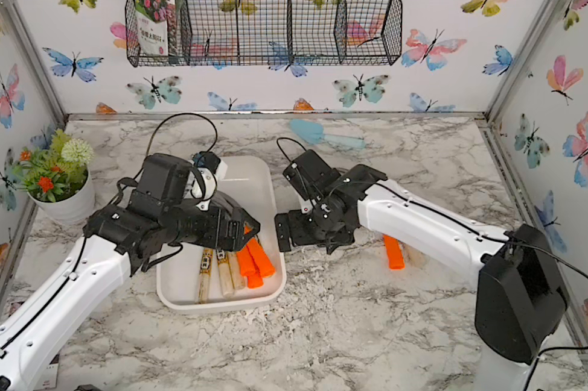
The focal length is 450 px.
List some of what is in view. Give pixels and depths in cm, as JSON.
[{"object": "potted artificial flower plant", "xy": [57, 181], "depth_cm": 91.6}]
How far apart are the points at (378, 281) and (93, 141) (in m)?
0.777
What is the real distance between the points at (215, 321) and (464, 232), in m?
0.535
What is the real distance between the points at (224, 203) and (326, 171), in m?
0.393
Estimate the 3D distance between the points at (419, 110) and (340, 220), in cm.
74.4
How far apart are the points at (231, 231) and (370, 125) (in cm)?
66.7
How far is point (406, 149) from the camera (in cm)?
116.2
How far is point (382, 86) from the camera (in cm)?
122.3
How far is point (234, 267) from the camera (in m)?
0.933
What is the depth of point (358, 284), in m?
0.932
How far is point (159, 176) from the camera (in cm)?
59.8
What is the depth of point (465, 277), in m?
0.518
